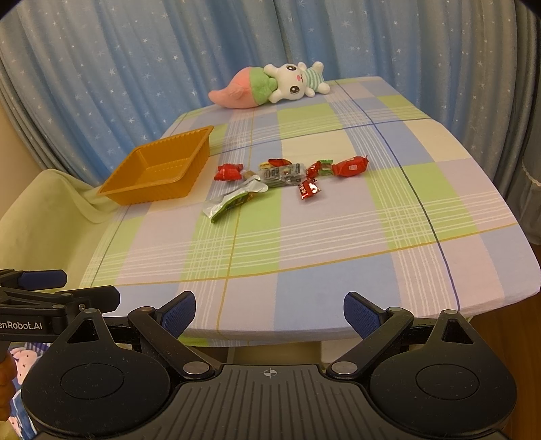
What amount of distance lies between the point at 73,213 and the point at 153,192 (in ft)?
3.48

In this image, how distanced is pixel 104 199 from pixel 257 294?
4.077 feet

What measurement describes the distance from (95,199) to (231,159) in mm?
1074

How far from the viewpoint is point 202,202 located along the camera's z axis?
0.48 meters

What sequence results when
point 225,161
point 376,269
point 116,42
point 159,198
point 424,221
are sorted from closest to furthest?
point 376,269
point 424,221
point 159,198
point 225,161
point 116,42

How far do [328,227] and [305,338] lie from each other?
0.16m

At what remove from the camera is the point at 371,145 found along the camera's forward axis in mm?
466

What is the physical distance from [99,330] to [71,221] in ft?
4.82

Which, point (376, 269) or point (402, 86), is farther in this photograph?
point (402, 86)

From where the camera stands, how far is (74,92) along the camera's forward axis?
0.82 m

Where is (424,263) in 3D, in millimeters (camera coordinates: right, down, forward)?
(196, 37, 276)

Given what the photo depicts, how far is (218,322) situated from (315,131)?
1.517 feet

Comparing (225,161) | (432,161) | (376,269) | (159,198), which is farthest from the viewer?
(225,161)

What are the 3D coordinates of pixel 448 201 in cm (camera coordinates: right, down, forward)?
(28.1, -5.1, 32.3)

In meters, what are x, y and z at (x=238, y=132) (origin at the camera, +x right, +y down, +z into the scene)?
(-0.085, -0.273, 0.638)

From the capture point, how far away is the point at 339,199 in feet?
1.27

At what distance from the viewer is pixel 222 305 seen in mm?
317

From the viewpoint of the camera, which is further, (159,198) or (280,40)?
(280,40)

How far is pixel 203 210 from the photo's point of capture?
1.478 feet

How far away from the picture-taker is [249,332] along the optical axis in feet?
0.94

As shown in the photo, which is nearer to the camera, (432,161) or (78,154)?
(432,161)

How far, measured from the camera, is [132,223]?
498mm

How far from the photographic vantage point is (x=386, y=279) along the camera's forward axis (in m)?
0.28
